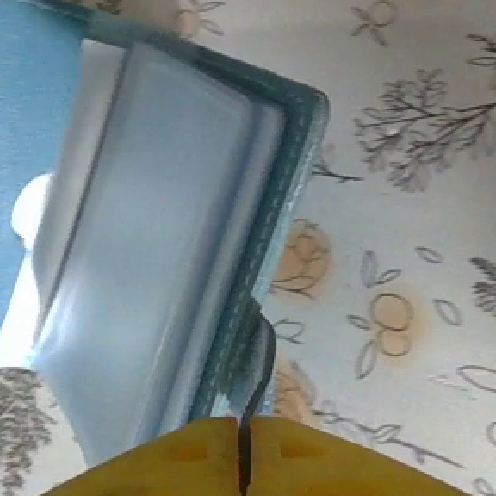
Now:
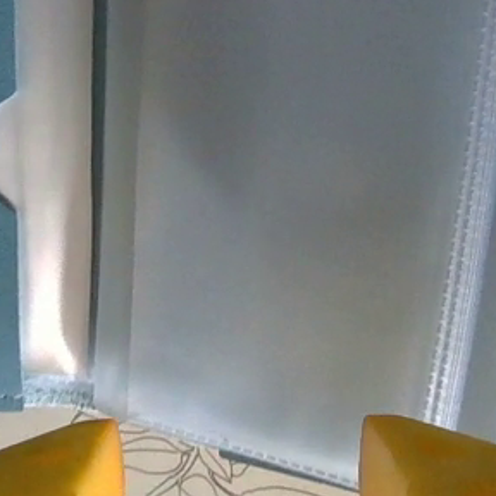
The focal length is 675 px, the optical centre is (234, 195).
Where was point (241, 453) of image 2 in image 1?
hidden
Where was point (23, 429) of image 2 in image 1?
[59, 468]
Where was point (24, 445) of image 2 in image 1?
on the gripper
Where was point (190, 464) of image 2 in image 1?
out of view
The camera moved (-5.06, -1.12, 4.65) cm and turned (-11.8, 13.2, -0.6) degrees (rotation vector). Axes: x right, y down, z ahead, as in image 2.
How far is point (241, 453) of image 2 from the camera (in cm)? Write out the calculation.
Same point in image 1: hidden, so can't triangulate
Depth by eye ~ 11.4 cm
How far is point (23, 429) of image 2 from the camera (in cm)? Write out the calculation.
Same point in image 1: (59, 468)
Lens distortion: small
With the camera's turn undone = (59, 468) rotated by (11.8, -13.2, 0.6) degrees = (-106, 330)
Disparity in x = -106 - 23 = -129 px
Pixels from centre = -106 - 234 = -340 px
Depth = (focal length * move right - pixels from centre * move ahead) / disparity = (675 * (-5.06) - (-340) * 4.65) / (-129) = (-3415.5 - (-1581)) / (-129) = -1834.5 / (-129) = 14.2 cm
